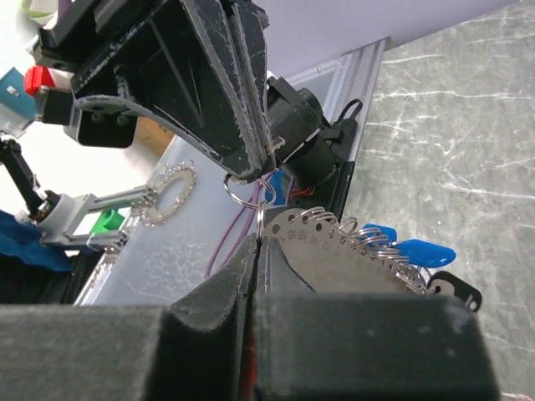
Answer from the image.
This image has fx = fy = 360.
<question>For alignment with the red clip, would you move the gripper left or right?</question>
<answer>left</answer>
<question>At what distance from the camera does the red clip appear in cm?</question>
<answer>22.4 cm</answer>
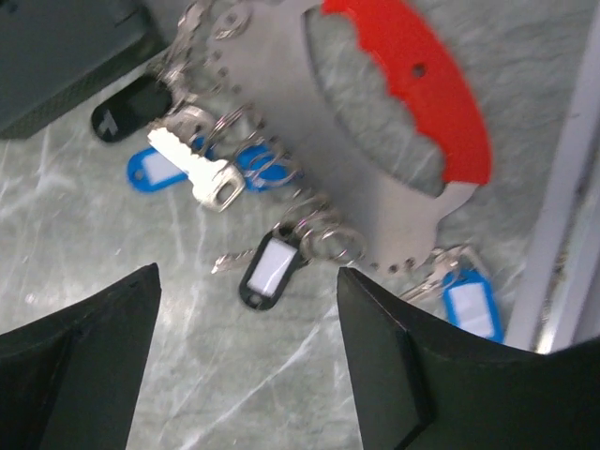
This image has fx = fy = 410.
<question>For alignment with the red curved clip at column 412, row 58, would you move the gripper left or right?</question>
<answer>right</answer>
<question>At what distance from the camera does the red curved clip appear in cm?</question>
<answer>18.1 cm</answer>
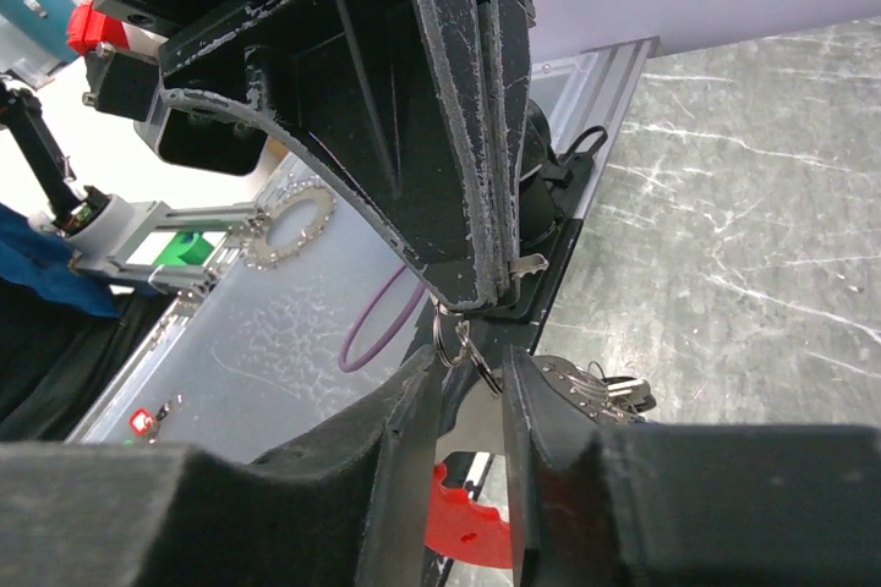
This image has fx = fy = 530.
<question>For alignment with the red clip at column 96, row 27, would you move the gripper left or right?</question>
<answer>left</answer>
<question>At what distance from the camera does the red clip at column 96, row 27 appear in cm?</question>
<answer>18.3 cm</answer>
